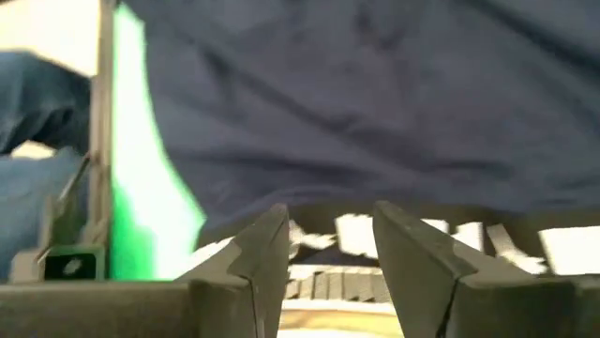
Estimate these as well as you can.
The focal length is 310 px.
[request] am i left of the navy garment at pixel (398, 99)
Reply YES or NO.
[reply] YES.
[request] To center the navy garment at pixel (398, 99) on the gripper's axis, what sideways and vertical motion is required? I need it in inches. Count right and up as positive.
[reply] 2, 1
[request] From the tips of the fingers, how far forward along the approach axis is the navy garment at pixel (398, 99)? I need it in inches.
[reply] 5
